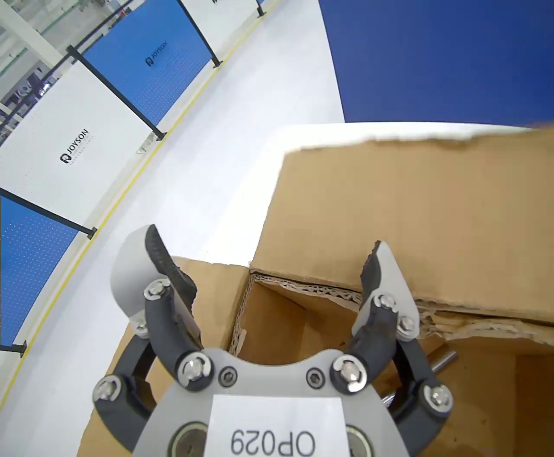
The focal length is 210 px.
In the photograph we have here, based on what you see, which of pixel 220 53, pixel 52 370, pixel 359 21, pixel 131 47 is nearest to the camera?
pixel 359 21

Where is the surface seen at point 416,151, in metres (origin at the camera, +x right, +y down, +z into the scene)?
(0.236, -0.132, 0.321)

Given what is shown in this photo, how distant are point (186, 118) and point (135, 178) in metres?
0.994

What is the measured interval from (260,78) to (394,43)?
2250 millimetres

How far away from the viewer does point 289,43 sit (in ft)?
7.866

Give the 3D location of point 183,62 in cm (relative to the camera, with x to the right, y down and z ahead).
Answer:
(-111.2, -222.3, 256.4)

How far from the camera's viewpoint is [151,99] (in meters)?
2.407

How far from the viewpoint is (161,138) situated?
2.593 m

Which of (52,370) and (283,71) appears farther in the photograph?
(283,71)

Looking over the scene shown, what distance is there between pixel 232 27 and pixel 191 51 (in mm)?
885

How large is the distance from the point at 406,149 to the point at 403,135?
0.033m

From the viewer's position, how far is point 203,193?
1742mm

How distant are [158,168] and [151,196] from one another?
41.1 cm

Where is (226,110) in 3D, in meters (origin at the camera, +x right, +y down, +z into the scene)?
(-0.476, -1.370, 2.263)

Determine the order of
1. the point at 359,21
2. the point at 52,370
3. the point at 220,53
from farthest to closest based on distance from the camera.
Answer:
the point at 220,53 → the point at 52,370 → the point at 359,21

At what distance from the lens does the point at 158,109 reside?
2.499 metres

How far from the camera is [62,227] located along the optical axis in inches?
81.34

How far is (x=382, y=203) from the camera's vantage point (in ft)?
1.014

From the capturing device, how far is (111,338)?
142.7 centimetres

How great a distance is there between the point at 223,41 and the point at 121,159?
2267 millimetres

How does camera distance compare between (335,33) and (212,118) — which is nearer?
(335,33)

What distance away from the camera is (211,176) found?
179.9 cm
